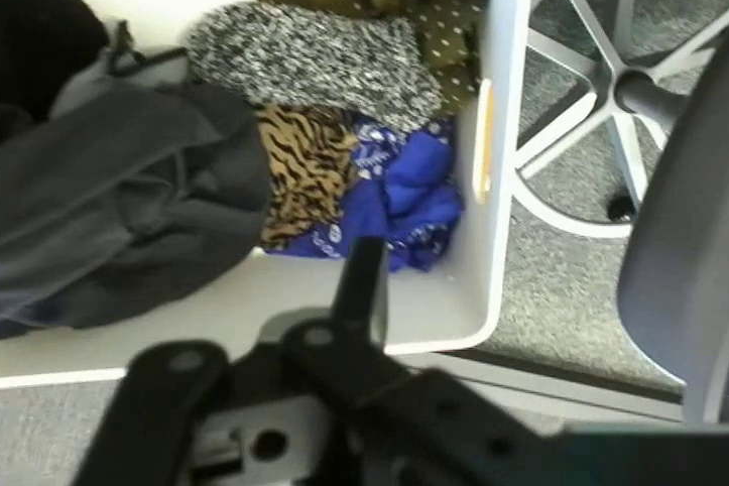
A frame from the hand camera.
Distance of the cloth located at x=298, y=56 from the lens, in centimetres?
That's 57.7cm.
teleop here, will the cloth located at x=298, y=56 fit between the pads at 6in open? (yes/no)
Yes
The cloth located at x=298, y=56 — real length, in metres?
0.194m.
